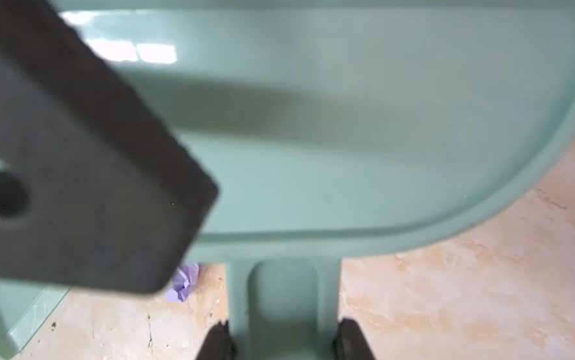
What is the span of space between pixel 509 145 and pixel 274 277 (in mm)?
52

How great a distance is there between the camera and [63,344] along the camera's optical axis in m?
0.317

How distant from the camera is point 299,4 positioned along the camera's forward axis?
0.231 ft

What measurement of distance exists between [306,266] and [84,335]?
0.274 meters

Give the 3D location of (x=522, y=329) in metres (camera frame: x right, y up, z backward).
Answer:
(0.126, -0.072, -0.252)

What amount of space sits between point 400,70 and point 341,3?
1.5 cm

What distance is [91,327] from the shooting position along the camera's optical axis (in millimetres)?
314

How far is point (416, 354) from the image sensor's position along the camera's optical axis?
0.263m

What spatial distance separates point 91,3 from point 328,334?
0.247ft

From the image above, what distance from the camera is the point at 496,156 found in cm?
8.3

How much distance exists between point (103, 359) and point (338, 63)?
29.5 cm

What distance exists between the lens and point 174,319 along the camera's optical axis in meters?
0.300

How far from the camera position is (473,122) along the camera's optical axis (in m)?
0.080

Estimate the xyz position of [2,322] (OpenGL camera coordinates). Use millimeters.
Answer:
(-203, -92, -330)

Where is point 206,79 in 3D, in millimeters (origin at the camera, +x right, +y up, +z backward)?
(-14, 17, -75)

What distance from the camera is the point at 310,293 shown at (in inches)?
3.72

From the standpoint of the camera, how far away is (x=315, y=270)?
92 millimetres
